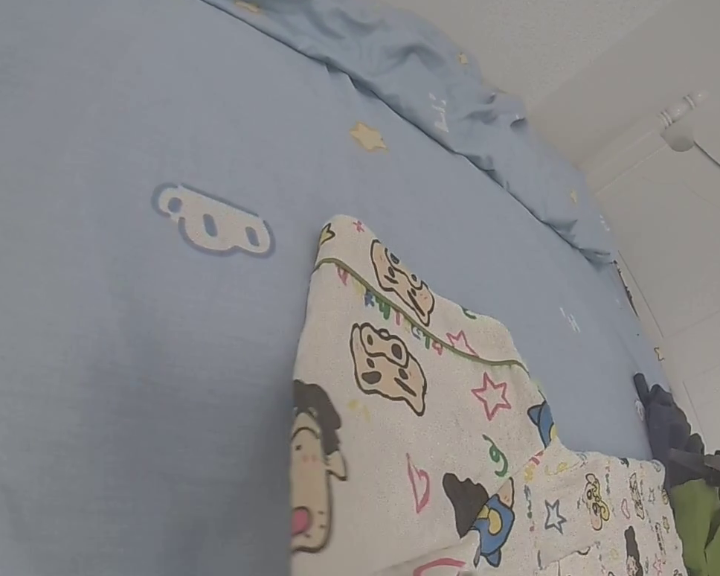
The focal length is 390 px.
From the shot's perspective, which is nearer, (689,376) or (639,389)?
(639,389)

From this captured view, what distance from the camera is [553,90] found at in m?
1.578

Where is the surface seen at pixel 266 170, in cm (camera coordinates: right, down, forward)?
(-4.9, -6.4, 20.6)

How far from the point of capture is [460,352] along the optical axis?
0.710ft

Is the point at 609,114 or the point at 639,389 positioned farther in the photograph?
the point at 609,114

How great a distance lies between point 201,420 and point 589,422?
342 millimetres

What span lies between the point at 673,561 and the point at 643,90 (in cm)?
153.9

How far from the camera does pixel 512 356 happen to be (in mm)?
227

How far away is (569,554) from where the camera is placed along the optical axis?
178 mm

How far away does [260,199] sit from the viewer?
7.39 inches

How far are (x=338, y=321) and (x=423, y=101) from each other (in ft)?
1.186

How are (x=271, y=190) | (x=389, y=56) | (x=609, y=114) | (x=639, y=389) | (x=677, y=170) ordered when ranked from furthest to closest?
(x=609, y=114)
(x=677, y=170)
(x=639, y=389)
(x=389, y=56)
(x=271, y=190)

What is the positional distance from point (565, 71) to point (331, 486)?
1940 millimetres

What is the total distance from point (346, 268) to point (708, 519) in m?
0.585

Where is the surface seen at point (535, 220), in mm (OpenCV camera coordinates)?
(272, -114, 585)

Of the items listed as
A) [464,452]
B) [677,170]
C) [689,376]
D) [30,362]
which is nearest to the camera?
[30,362]

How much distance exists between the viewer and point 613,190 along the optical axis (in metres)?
1.178

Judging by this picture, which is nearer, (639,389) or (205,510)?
(205,510)

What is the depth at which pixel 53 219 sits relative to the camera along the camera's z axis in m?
0.114

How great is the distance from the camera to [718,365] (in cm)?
77.4

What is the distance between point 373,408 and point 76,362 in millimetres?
104

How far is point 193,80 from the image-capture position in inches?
8.55

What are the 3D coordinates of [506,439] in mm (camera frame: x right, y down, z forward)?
(80, 79, 189)
